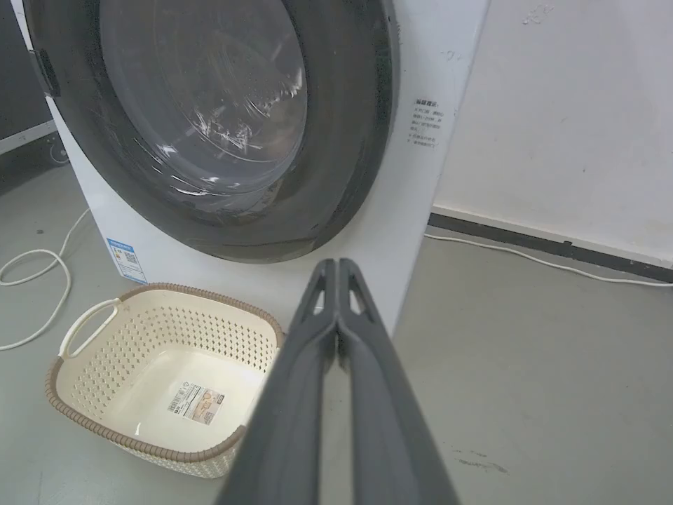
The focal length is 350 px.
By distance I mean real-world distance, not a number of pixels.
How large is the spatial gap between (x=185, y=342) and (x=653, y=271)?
1155 millimetres

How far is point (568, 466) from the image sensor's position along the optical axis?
549 mm

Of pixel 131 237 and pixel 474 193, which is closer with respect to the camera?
pixel 131 237

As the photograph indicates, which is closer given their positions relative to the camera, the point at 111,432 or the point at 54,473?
the point at 111,432

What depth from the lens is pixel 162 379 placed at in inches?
23.72

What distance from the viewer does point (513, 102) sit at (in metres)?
0.772

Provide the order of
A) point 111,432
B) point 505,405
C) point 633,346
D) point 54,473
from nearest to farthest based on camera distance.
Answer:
point 111,432 → point 54,473 → point 505,405 → point 633,346

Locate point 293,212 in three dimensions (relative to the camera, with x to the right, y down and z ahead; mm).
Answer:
(-54, -49, 421)

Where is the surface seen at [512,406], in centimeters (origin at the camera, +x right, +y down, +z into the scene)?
(31.8, 27.9, 62.3)

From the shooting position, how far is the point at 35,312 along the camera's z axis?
699 millimetres

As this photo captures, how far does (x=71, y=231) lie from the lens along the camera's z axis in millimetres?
896

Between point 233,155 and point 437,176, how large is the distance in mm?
286

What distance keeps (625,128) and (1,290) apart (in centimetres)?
144.4

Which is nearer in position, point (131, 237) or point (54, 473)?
point (54, 473)

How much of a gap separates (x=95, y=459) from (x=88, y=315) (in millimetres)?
222

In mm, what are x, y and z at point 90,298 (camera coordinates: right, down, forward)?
(-548, 102, 735)

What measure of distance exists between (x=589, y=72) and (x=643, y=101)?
13.0cm

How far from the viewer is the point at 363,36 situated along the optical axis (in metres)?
0.287

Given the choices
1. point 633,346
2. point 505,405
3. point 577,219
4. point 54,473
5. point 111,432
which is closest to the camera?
point 111,432

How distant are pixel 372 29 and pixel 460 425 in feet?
1.977

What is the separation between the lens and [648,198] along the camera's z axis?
0.802 m

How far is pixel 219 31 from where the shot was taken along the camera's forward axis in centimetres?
39.3

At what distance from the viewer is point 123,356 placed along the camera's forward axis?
57.4cm
